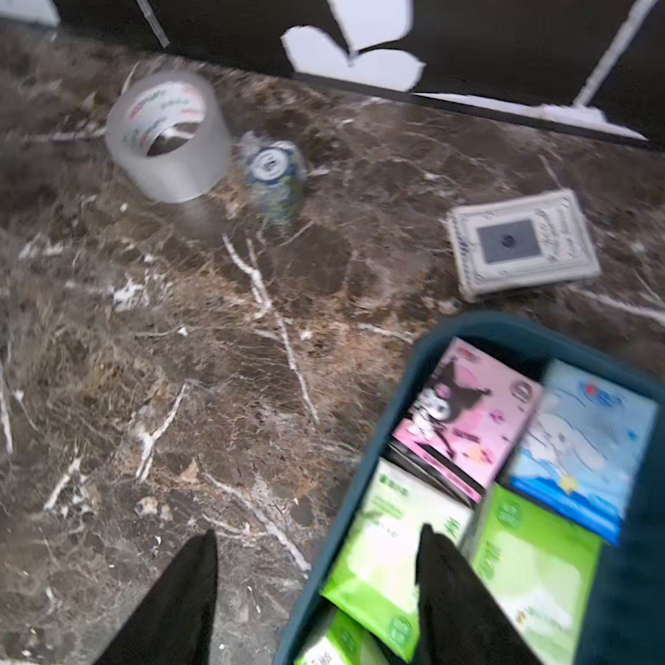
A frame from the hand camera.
- Suppose a light puff of air blows the blue cartoon pack at (573, 464) slightly toward the camera's left. Do the blue cartoon pack at (573, 464) and the green pack at (369, 589) end up closer together or further apart?
- Closer together.
- If the blue cartoon pack at (573, 464) tows the pink cartoon pack at (454, 438) behind it, which way is the pair heading in the image, right or left?
- Right.
- A card covers exactly one half of the image, left or right. Which half must it be if the pink cartoon pack at (454, 438) is showing?
- Left.
- After applying np.flipud to the image, which would appear higher, the pink cartoon pack at (454, 438) or the green pack at (369, 589)?
- The green pack.
